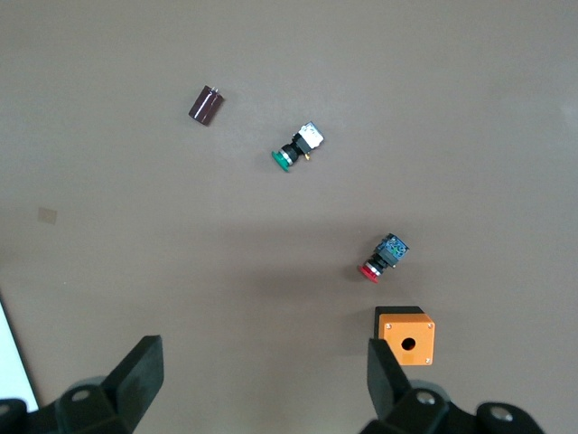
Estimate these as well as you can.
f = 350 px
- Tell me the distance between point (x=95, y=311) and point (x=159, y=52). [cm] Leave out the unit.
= 43.7
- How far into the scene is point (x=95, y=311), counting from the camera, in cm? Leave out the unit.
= 59.3
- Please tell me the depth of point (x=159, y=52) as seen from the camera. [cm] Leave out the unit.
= 52.7
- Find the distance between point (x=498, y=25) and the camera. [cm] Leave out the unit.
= 51.7
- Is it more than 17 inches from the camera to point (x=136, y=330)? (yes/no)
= Yes.
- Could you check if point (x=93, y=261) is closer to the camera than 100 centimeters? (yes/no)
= Yes.
